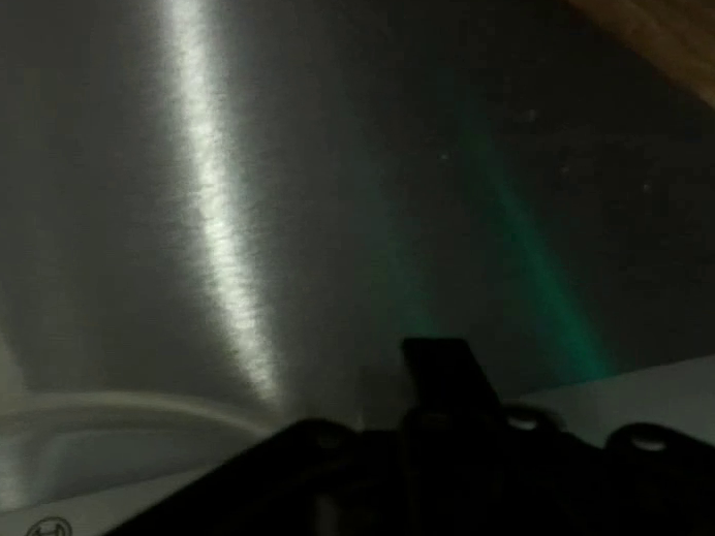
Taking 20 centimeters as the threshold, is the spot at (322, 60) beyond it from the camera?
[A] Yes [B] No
[A]
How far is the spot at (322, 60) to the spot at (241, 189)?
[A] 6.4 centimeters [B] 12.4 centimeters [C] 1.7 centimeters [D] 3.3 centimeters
[B]
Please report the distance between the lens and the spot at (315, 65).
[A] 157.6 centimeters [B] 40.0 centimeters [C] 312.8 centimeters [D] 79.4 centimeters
[B]
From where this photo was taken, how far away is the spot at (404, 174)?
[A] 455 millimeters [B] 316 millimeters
[B]
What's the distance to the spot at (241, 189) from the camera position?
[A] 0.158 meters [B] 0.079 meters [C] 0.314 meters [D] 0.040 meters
[C]
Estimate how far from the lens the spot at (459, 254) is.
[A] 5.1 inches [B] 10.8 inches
[B]
